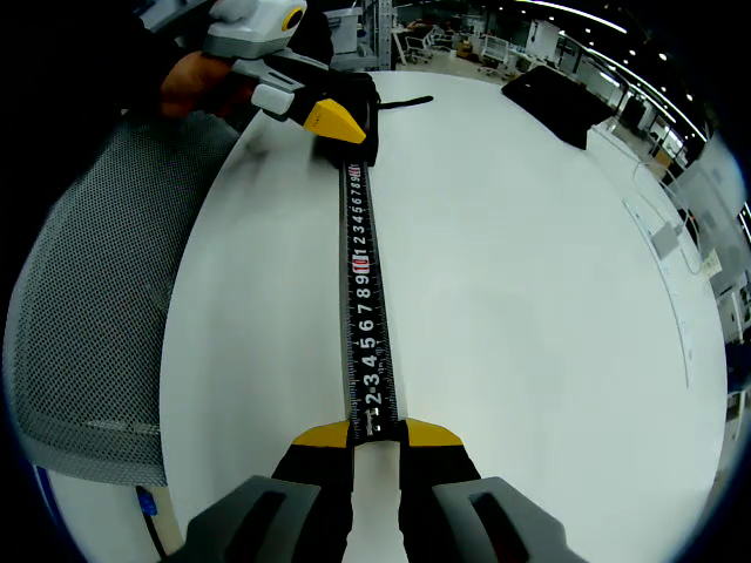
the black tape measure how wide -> To grasp the black tape measure, the gripper must open about 0.022 metres.
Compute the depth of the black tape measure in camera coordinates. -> Measured from the camera, the black tape measure is 0.127 metres away.
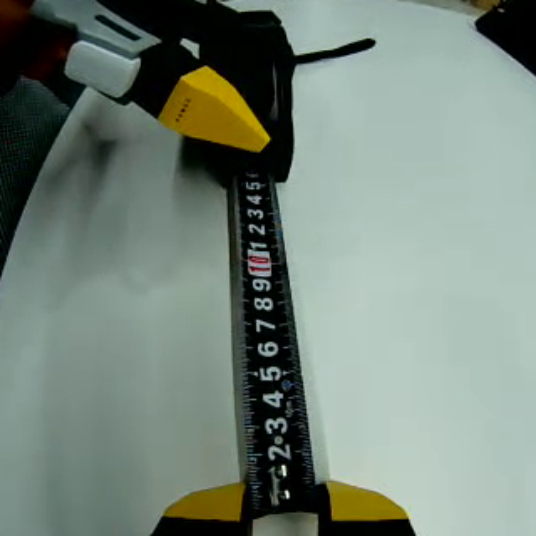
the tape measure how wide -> To grasp the tape measure, the gripper must open about 0.021 metres.
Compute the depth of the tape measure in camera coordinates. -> Measured from the camera, the tape measure is 0.106 metres away.
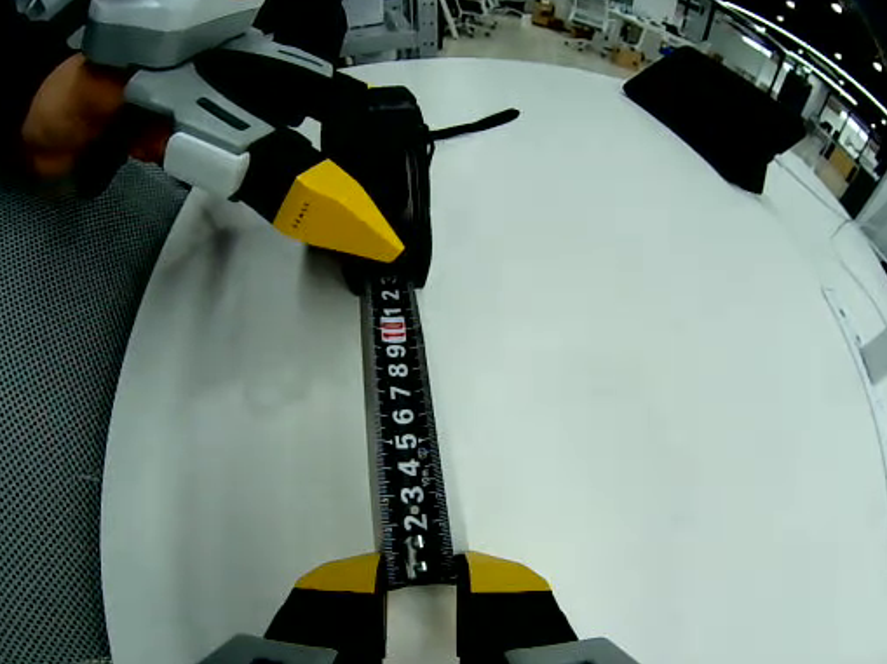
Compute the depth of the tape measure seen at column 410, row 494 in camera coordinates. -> Measured from the camera, the tape measure seen at column 410, row 494 is 0.114 metres away.
